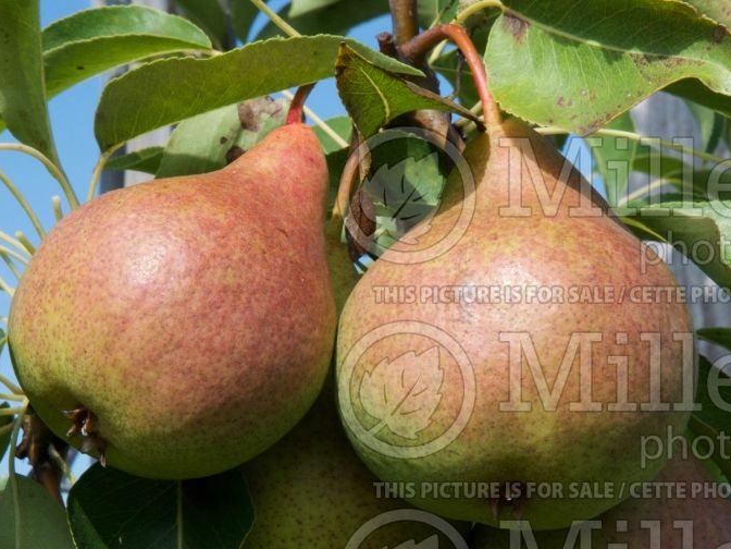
**Question:** the depth at the ripe pear seen at column 322, row 528 in cm? A rough figure will do.
**Answer:** 37 centimetres

**Question:** Would a ruler show the red blushed pear seen at column 515, row 342 as wider than 3 centimetres?
**Answer:** Yes

**Question:** Determine whether the red blushed pear seen at column 515, row 342 or the twig seen at column 42, row 453 is closer to the camera.
**Answer:** The red blushed pear

